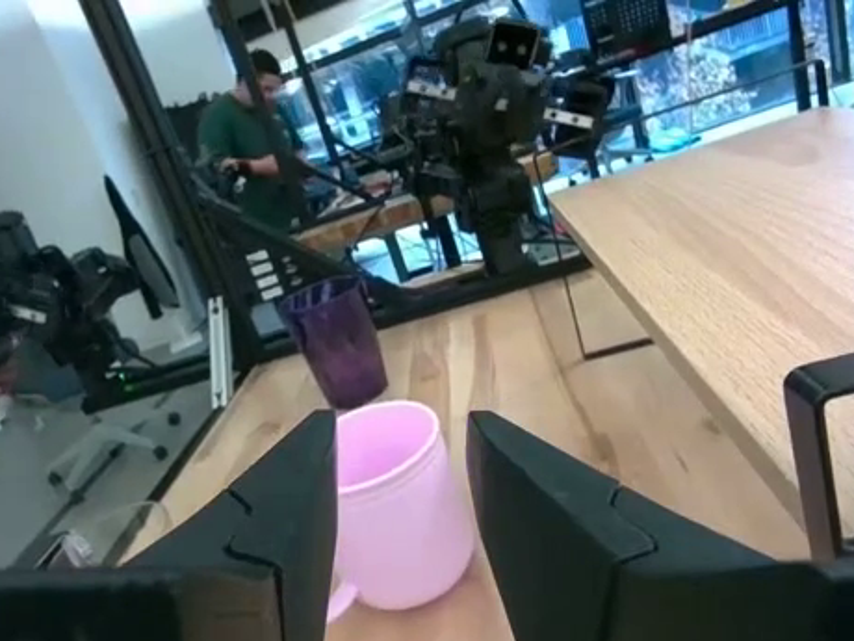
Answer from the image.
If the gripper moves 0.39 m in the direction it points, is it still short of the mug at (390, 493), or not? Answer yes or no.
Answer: no
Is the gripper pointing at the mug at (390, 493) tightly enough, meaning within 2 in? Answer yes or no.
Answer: no
